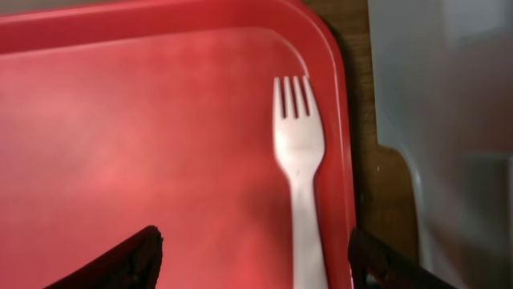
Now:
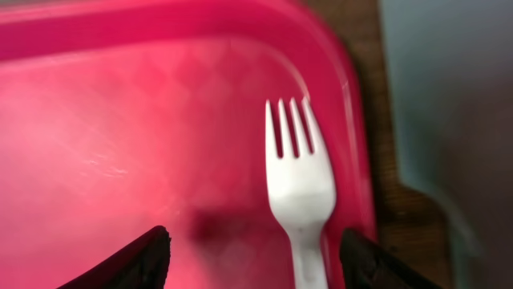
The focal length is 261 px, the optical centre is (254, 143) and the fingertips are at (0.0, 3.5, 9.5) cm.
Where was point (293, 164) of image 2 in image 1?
[294, 122]
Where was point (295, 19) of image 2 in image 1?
[298, 14]
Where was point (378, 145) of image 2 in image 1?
[361, 115]
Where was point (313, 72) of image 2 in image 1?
[312, 56]
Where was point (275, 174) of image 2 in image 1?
[280, 130]
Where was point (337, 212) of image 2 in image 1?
[326, 162]
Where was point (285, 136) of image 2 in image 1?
[289, 103]
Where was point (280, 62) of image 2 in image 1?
[287, 46]
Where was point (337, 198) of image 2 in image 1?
[326, 149]
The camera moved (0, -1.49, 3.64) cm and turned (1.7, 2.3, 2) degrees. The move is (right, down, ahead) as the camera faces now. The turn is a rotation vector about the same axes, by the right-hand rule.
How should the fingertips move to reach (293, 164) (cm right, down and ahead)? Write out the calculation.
In image 1: (294, 122)
Lens distortion: small
Corrected for the turn = (294, 122) rotated by (-1.7, -2.3, -2) degrees = (283, 129)
Parallax in y = 129 − 164 = -35 px
Pixels from centre = 129 − 143 = -14 px
Depth = (focal length × move down − pixels from centre × move ahead) ÷ parallax = (261 × (-1.49) − (-14) × 3.64) ÷ (-35) = (-388.89 − (-50.96)) ÷ (-35) = -337.93 ÷ (-35) = 9.7 cm
Right of the camera = (x − centre x) × depth ÷ focal length = (293 − 254) × 9.7 ÷ 261 = 1.4 cm
Down from the camera = (y − centre y) × depth ÷ focal length = (164 − 143) × 9.7 ÷ 261 = 0.8 cm
From the fingertips = (right, down, depth) − fingertips = (1.4, 0.8, 9.7) − (0.0, 3.5, 9.5) = (1.4, -2.7, 0.2) cm
Between the fingers? no
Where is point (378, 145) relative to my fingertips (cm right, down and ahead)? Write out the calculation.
In image 1: (361, 115)
Lens distortion: small
Corrected for the turn = (361, 115) rotated by (-1.7, -2.3, -2) degrees = (348, 120)
Parallax in x = 348 − 378 = -30 px
Pixels from centre = 348 − 254 = 94 px
Depth = (focal length × move right − pixels from centre × move ahead) ÷ parallax = (261 × 0 − 94 × 3.64) ÷ (-30) = (0 − 342.16) ÷ (-30) = -342.16 ÷ (-30) = 11.4 cm
Right of the camera = (x − centre x) × depth ÷ focal length = (378 − 254) × 11.4 ÷ 261 = 5.4 cm
Down from the camera = (y − centre y) × depth ÷ focal length = (145 − 143) × 11.4 ÷ 261 = 0.1 cm
From the fingertips = (right, down, depth) − fingertips = (5.4, 0.1, 11.4) − (0.0, 3.5, 9.5) = (5.4, -3.4, 1.9) cm
Between the fingers? no
